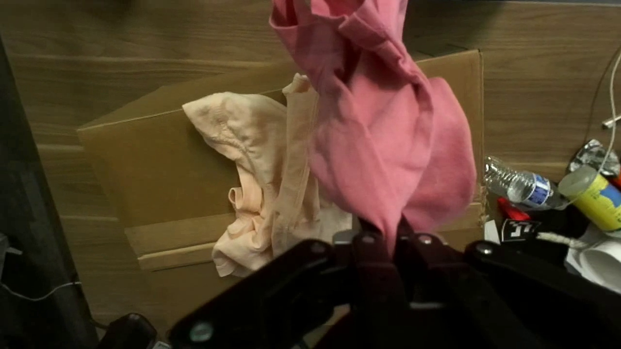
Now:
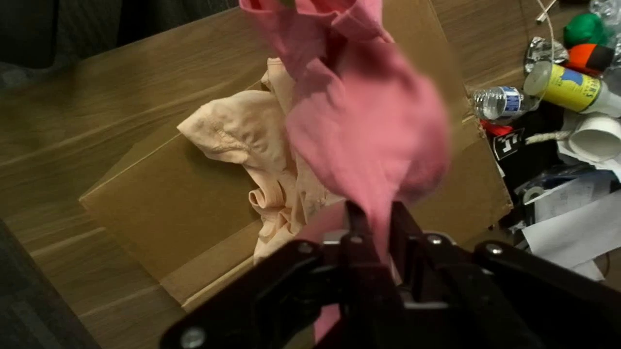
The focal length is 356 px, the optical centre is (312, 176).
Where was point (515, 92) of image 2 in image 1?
[546, 186]
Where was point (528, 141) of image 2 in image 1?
[539, 236]
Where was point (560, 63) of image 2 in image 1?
[607, 175]
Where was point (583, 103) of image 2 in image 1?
[611, 226]
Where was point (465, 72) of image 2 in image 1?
[506, 145]
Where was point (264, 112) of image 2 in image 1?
[268, 124]
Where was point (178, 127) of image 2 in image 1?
[184, 105]
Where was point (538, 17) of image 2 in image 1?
[606, 122]
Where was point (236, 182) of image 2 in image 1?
[226, 173]
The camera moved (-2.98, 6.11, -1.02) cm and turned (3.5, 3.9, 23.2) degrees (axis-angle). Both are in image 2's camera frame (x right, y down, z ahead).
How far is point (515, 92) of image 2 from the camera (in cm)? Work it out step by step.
Match in image 1: (546, 186)
Lens distortion: small
With the camera's turn undone = (546, 186) rotated by (-3.5, -3.9, -23.2) degrees = (503, 122)
Shift in y = 122 - 92 = 30 px
Pixels from centre = 122 - 176 = -54 px
Depth = (focal length * move down - pixels from centre * move ahead) / shift = (356 * 6.11 - (-54) * (-1.02)) / 30 = (2175.16 - 55.08) / 30 = 2120.08 / 30 = 70.7 cm
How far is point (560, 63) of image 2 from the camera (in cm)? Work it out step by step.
Match in image 1: (607, 175)
Lens distortion: small
With the camera's turn undone = (607, 175) rotated by (-3.5, -3.9, -23.2) degrees = (548, 91)
Shift in y = 91 - 63 = 28 px
Pixels from centre = 91 - 176 = -85 px
Depth = (focal length * move down - pixels from centre * move ahead) / shift = (356 * 6.11 - (-85) * (-1.02)) / 28 = (2175.16 - 86.7) / 28 = 2088.46 / 28 = 74.6 cm
